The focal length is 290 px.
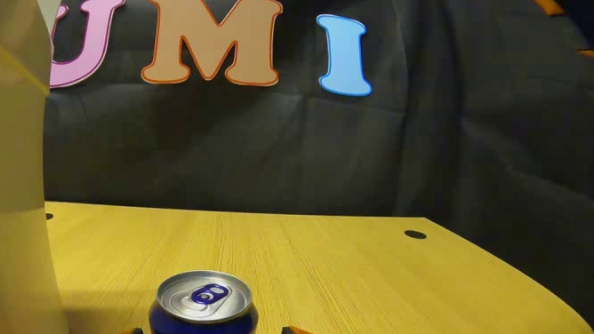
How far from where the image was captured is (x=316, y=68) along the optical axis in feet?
2.150

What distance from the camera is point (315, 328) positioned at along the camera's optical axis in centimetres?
24.3

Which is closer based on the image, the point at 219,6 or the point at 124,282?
the point at 124,282

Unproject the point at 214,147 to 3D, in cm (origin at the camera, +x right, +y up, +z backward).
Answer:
(-18.1, 5.3, -60.6)

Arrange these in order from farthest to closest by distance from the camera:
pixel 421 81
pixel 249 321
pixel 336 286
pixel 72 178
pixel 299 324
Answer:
pixel 421 81, pixel 72 178, pixel 336 286, pixel 299 324, pixel 249 321

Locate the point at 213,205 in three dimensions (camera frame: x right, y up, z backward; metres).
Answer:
(-0.192, -0.102, -0.625)

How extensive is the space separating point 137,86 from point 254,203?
1.363 ft

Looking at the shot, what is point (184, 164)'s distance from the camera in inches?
23.25

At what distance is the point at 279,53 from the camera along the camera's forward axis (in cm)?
62.3

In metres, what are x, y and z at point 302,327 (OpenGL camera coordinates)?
(0.017, -0.180, -0.243)

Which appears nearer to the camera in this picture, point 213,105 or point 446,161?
point 213,105

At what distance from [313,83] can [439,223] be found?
1.984ft

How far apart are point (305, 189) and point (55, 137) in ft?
2.085

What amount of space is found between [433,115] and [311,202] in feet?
1.520

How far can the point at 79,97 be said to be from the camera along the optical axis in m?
0.491

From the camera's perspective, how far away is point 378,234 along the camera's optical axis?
567 mm

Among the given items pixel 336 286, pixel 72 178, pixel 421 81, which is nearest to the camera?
pixel 336 286

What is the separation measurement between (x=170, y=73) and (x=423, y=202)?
768 millimetres

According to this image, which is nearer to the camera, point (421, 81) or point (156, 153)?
point (156, 153)

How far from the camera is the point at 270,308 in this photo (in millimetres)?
270

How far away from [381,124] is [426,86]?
211 millimetres

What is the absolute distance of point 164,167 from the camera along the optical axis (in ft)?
1.895

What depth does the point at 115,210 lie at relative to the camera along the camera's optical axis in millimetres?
514
